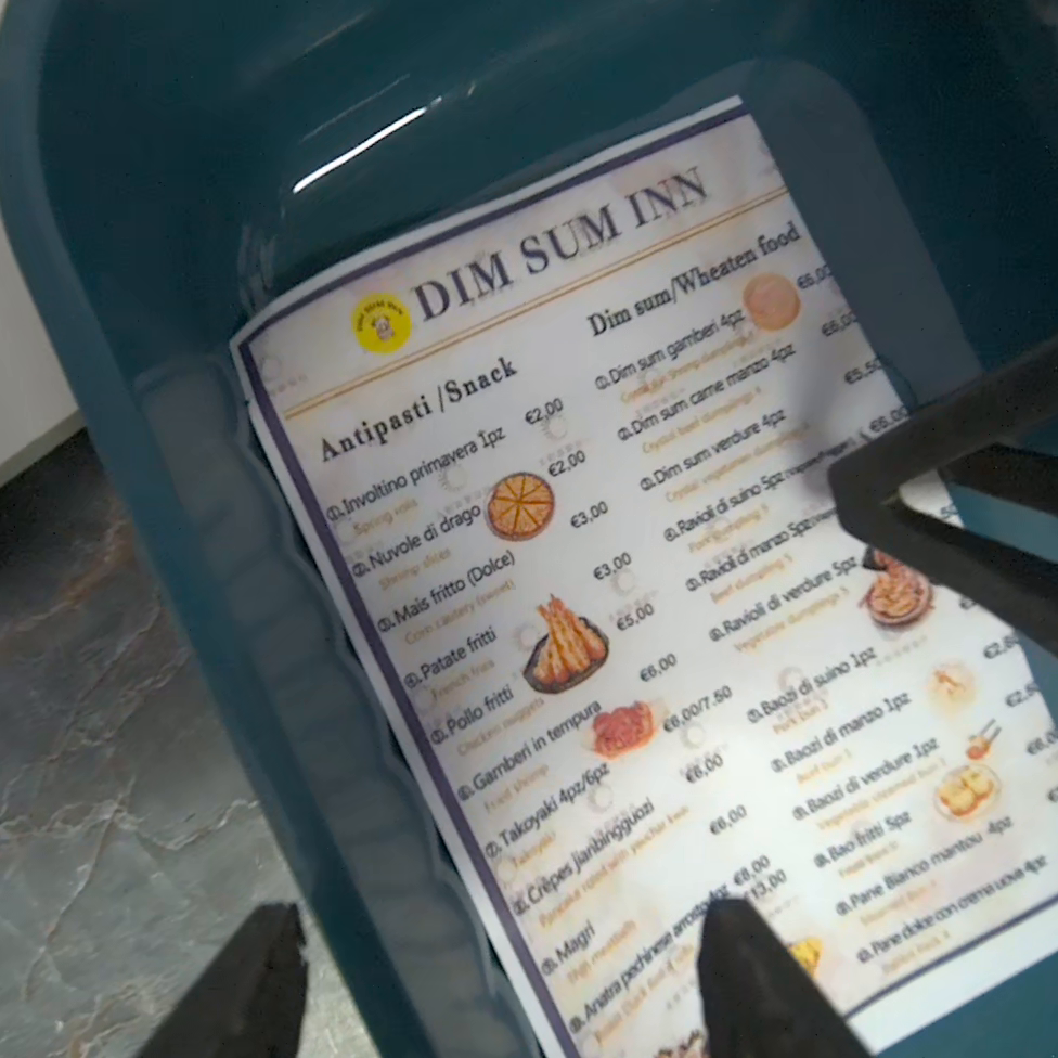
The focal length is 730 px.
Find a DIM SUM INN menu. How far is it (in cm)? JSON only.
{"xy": [697, 707], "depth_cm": 17.1}
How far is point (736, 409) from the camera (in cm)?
16.8
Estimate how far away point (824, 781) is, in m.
0.173
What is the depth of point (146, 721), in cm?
17.8
